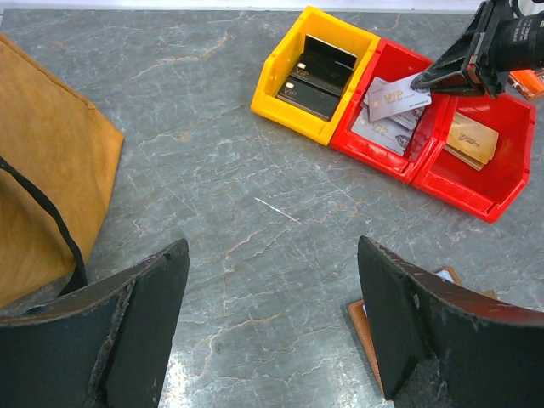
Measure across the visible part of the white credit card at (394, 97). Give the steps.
Actual span ~ 8.1 cm
Endpoints: (368, 105), (424, 89)
Span in pixels = sqrt((424 - 368)**2 + (105 - 89)**2) = 58 px
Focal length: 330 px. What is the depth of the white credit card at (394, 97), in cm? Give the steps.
Distance from the camera = focal length * actual span / span in pixels = 330 * 8.1 / 58 = 46.1 cm
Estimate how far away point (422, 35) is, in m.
0.622
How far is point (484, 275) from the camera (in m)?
0.432
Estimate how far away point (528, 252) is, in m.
0.455
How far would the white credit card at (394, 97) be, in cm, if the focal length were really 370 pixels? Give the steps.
Distance from the camera = focal length * actual span / span in pixels = 370 * 8.1 / 58 = 51.7 cm
